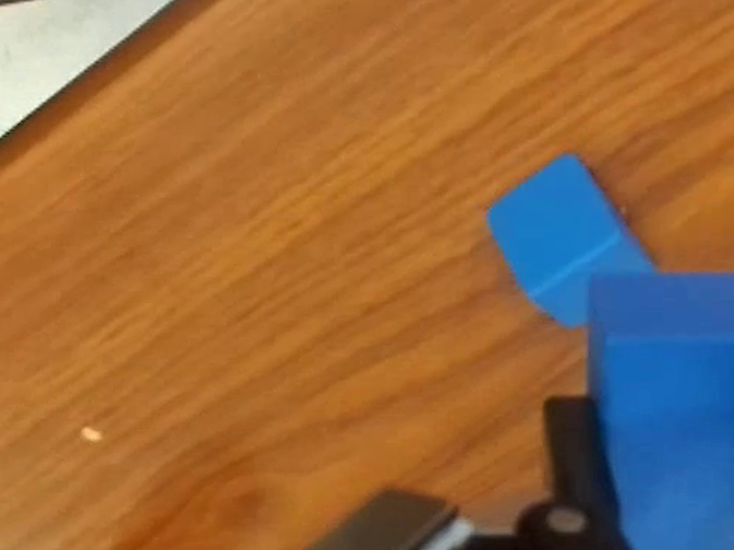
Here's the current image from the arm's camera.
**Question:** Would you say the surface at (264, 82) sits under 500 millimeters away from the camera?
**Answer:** Yes.

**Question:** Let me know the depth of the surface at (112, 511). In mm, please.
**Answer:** That's 343 millimeters.

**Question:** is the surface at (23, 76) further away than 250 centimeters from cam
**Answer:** No.

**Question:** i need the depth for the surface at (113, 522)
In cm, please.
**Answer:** Around 34.5 centimeters.

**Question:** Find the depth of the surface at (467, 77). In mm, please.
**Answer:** 285 millimeters from the camera.

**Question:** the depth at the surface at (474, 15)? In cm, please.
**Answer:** 28.0 centimeters.

